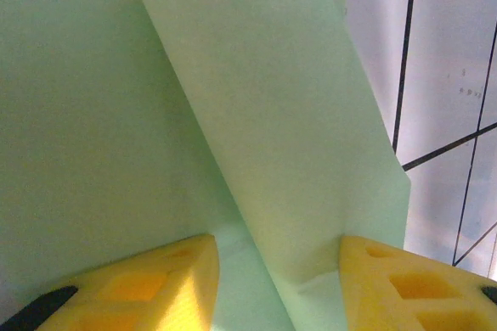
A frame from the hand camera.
Q1. Give the fingertip-relative position of the paper near column 248, row 21, gripper frame.
A1. 0.2 inches left, then 2.4 inches up, then 0.0 inches forward

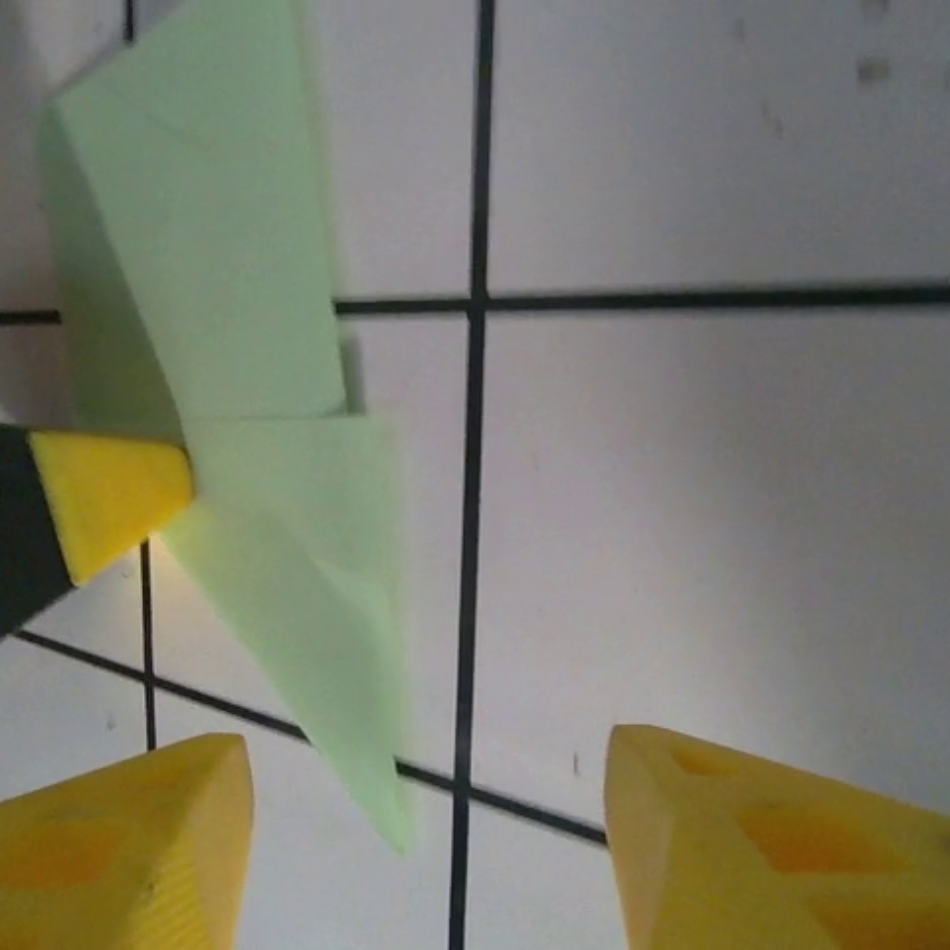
Q2. Give the fingertip-relative position of the paper near column 181, row 169, gripper frame.
A2. 2.3 inches left, then 2.2 inches up, then 5.3 inches forward

